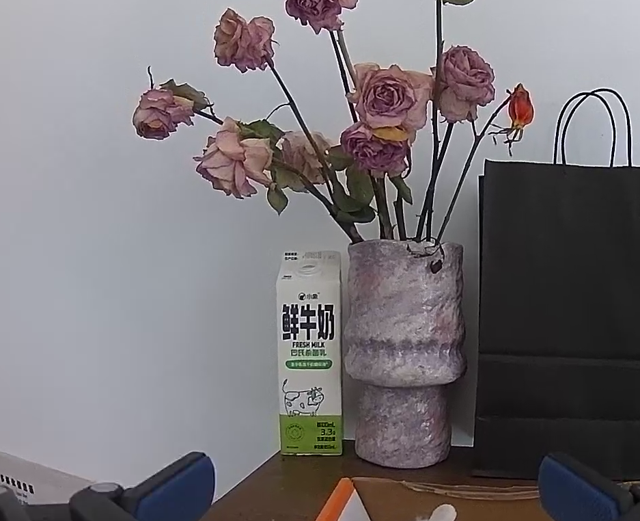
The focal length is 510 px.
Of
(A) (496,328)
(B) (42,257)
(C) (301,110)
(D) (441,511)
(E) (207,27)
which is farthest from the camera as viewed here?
(B) (42,257)

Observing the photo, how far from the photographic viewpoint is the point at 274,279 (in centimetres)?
67.7

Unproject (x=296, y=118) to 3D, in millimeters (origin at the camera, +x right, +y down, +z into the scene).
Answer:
(-34, -190, 668)

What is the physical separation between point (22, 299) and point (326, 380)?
0.66 metres

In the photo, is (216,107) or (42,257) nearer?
(216,107)

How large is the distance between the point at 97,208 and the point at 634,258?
0.77 meters

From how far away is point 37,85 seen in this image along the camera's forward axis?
2.833ft

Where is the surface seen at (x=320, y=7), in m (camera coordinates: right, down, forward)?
(-0.005, -0.220, 0.405)

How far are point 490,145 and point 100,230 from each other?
1.979ft

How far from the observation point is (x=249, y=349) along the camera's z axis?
0.69 metres

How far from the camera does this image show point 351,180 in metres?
0.54

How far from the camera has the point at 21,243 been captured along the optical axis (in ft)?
2.82

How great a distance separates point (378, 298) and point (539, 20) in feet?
1.40

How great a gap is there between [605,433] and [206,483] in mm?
448

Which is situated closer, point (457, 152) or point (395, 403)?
point (395, 403)

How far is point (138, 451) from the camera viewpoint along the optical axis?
75.2 cm

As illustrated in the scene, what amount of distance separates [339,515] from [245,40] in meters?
0.43

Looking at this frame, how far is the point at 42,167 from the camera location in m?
0.84

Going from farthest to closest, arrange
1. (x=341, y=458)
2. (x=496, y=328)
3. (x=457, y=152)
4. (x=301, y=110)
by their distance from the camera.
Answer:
(x=301, y=110) → (x=457, y=152) → (x=341, y=458) → (x=496, y=328)

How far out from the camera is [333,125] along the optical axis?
25.88 inches

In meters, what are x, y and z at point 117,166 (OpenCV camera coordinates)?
(-0.329, -0.159, 0.777)

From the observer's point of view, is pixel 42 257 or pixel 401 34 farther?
pixel 42 257

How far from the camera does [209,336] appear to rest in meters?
0.71
